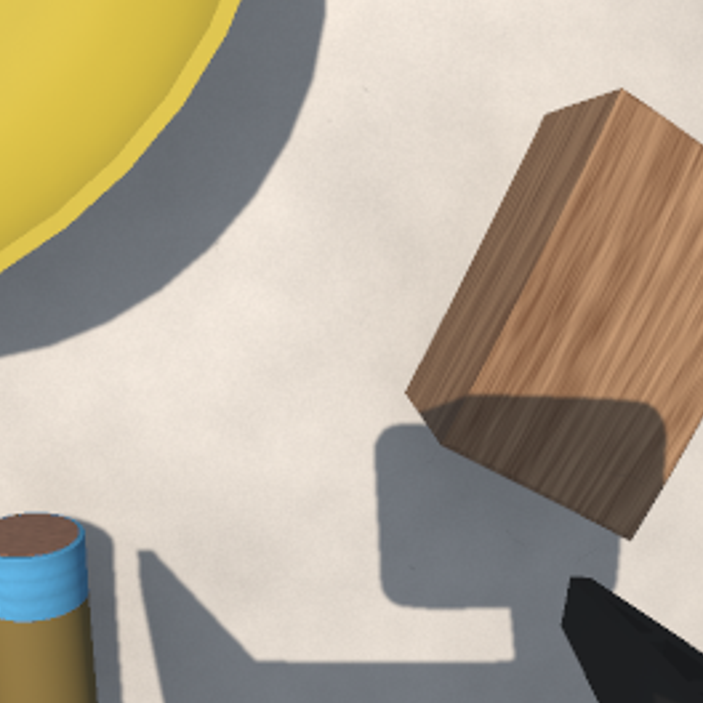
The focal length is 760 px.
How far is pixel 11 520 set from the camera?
157 mm

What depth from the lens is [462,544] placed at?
174 mm

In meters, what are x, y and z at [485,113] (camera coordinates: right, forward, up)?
(0.029, 0.158, 0.052)

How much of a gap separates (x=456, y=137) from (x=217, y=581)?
11.4 centimetres

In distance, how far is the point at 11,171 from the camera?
13.7 centimetres

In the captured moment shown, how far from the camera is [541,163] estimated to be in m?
0.145

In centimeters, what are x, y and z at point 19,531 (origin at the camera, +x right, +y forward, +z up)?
(-7.2, 15.2, -3.8)

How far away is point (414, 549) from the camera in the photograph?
0.569ft

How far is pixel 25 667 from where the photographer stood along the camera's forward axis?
0.143 meters

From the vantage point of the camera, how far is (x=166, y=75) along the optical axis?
12.4 centimetres

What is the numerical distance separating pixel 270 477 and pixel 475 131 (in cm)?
8.8

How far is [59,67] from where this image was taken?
5.59 inches
